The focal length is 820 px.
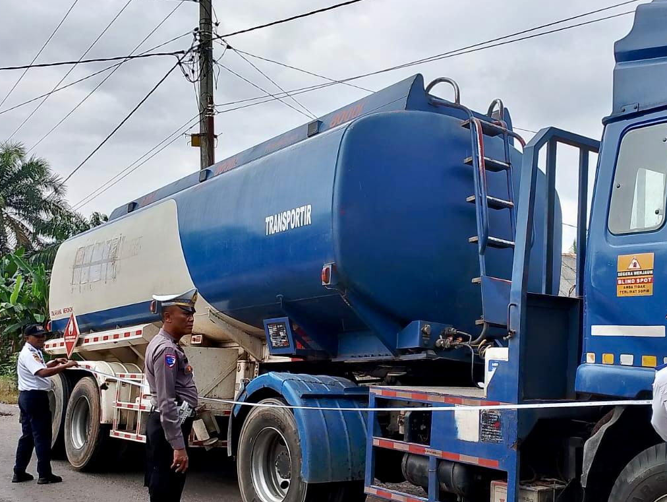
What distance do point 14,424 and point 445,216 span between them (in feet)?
36.8

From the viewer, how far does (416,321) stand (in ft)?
21.1

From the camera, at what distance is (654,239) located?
4246 mm

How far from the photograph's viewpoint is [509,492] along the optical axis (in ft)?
15.3

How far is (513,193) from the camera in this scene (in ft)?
22.4

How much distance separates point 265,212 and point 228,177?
1.14 meters

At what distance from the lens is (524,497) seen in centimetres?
460

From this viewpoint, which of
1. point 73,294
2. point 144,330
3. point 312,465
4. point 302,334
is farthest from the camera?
point 73,294

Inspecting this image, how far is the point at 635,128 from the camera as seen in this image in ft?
14.8

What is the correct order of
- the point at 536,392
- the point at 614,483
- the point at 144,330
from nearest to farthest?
1. the point at 614,483
2. the point at 536,392
3. the point at 144,330

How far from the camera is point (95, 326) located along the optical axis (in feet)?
36.6

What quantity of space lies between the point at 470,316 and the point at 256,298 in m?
2.01

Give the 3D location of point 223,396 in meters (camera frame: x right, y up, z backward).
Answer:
(-1.10, -1.47, -8.26)

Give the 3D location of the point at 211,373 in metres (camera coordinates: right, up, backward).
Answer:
(-1.21, -1.22, -8.20)

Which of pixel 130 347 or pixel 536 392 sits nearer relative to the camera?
pixel 536 392

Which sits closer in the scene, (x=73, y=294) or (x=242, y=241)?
(x=242, y=241)

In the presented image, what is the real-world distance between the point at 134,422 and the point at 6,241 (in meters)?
24.9

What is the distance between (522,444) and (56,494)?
18.4ft

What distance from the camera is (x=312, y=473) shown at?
6.05 meters

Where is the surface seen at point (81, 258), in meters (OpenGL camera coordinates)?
(-3.48, -0.11, -11.64)

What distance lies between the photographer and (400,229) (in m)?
6.31

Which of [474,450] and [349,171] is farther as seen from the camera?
[349,171]

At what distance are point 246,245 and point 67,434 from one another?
185 inches
